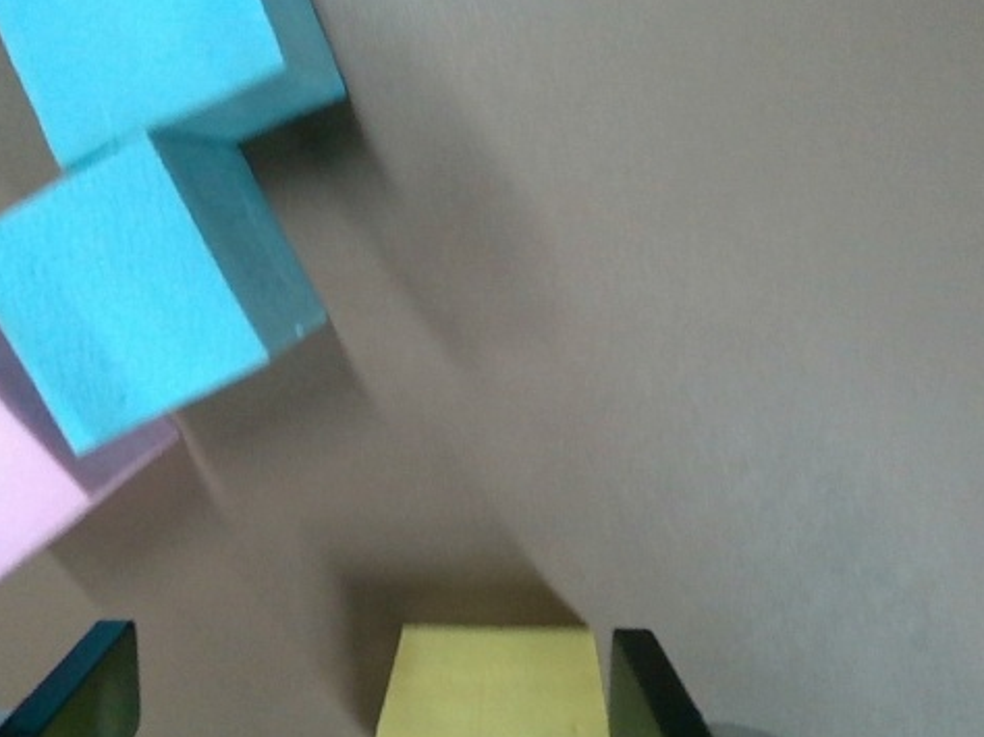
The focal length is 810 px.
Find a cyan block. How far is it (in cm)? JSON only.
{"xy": [144, 283], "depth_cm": 19.0}
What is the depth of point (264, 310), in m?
0.202
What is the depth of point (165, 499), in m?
0.271
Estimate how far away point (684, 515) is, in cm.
25.1
